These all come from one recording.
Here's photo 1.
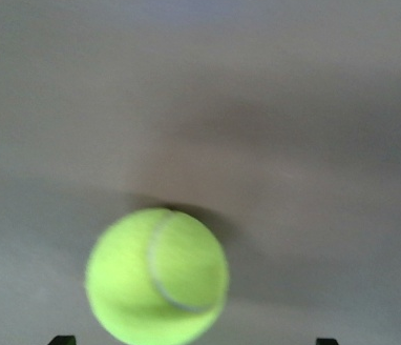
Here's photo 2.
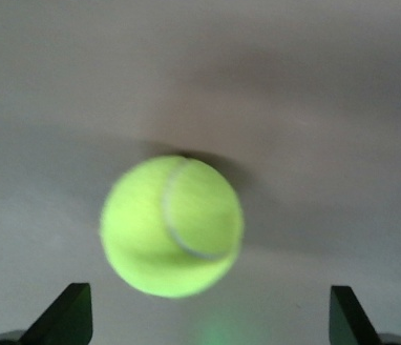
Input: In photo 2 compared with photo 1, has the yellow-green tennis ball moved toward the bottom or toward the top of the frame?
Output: toward the top
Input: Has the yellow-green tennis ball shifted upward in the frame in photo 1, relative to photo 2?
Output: no
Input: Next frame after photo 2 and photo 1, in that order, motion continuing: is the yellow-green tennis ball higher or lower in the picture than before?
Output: lower
